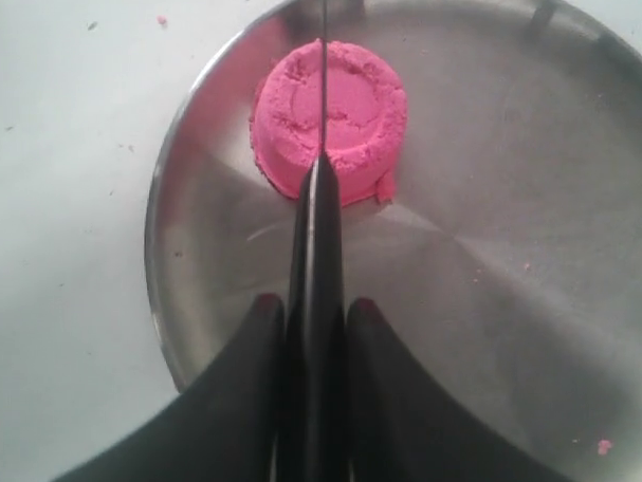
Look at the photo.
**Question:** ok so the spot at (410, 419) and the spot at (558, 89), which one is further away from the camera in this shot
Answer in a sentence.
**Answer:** The spot at (558, 89) is more distant.

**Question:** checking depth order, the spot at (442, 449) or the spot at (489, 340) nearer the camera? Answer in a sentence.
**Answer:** The spot at (442, 449) is in front.

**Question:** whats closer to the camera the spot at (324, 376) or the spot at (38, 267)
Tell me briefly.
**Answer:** Closer: the spot at (324, 376)

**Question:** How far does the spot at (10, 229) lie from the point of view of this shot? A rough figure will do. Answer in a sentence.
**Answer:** I'd say 24 cm.

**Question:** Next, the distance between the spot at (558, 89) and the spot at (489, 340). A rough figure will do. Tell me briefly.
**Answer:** Roughly 14 cm.

